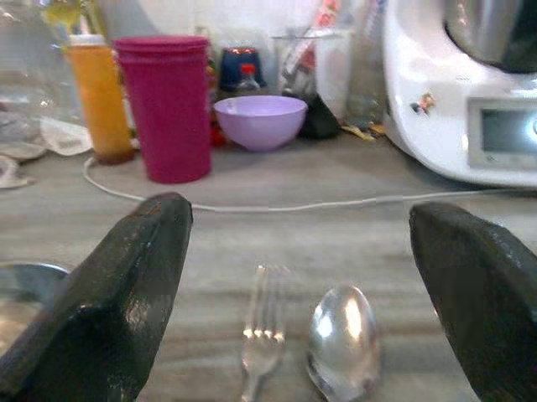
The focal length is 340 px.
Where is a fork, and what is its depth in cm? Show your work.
Pixel: (262, 326)
Edge pixels: (242, 332), (284, 335)
Apparent size = √((284 - 242)² + (335 - 332)²) = 42 px
Real size ≈ 2.6 cm
Depth = focal length · real size / apparent size = 340 · 2.6 / 42 = 21.0 cm
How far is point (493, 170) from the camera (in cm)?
37.1
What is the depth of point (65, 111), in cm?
64.2
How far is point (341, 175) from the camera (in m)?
0.435
